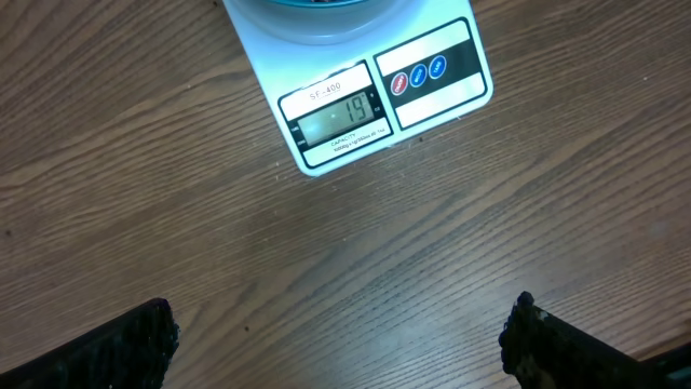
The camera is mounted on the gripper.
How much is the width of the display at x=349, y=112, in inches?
Approx. 0.8 in.
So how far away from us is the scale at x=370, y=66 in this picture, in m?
Approx. 0.244 m.
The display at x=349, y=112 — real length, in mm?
Approx. 52 mm.
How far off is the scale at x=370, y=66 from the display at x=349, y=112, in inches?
Approx. 1.4 in.
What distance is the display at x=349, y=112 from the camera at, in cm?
Approx. 25.2 cm.
